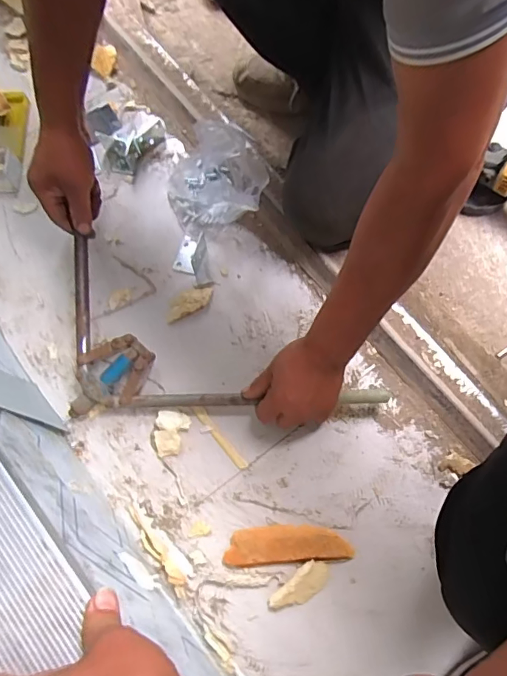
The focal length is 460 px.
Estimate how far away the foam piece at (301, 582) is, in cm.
52.9
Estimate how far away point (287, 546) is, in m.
0.532
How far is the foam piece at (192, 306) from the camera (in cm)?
61.9
